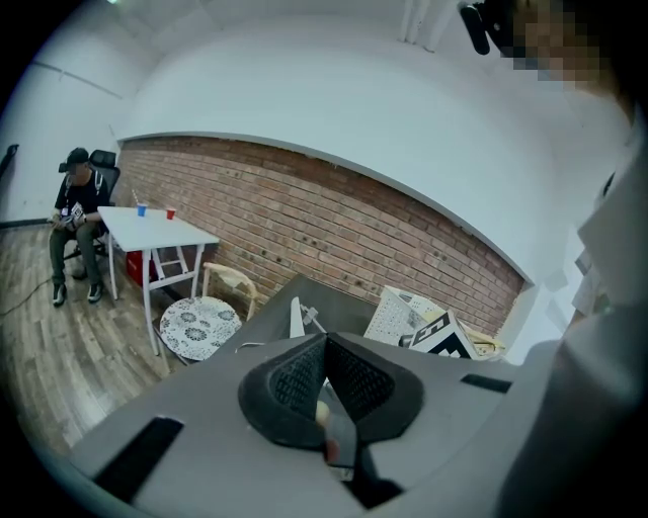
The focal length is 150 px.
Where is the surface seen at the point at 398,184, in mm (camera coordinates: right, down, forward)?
(377, -381, 701)

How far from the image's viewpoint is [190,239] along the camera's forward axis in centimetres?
73.0

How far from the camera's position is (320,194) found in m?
0.847

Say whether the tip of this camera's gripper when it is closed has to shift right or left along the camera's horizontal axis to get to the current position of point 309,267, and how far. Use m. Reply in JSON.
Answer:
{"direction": "left", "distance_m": 0.104}

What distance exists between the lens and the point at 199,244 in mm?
780

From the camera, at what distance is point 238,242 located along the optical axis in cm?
93.0

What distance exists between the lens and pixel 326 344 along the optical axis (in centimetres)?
10.2

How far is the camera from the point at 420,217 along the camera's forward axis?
815mm

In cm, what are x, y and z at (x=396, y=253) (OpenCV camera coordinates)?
(42.3, -2.9, 86.1)

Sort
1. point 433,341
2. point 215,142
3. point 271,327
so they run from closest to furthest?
point 433,341 → point 271,327 → point 215,142

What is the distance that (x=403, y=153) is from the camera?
25.46 inches

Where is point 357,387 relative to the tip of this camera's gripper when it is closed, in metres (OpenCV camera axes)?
(0.010, 0.019, -0.041)

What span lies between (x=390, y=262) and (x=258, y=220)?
848mm

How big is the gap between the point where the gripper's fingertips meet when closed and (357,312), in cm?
67.2

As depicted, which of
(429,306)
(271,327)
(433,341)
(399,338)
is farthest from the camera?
(429,306)

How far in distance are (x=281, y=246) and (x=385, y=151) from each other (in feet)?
2.565

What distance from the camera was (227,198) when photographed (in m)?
0.894

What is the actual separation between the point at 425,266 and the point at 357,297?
0.472 meters

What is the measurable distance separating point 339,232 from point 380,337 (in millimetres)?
598

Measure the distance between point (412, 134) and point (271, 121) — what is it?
0.783 meters

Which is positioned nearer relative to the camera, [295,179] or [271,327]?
[271,327]

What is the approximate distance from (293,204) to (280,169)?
24.3cm

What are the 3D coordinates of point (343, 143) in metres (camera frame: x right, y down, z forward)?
(0.094, -0.587, 0.668)

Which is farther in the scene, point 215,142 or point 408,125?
point 215,142

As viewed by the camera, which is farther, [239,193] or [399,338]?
[239,193]

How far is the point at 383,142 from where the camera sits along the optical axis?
2.124 feet

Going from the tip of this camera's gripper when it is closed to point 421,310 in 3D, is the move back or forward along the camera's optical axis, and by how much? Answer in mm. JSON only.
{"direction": "forward", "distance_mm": 448}
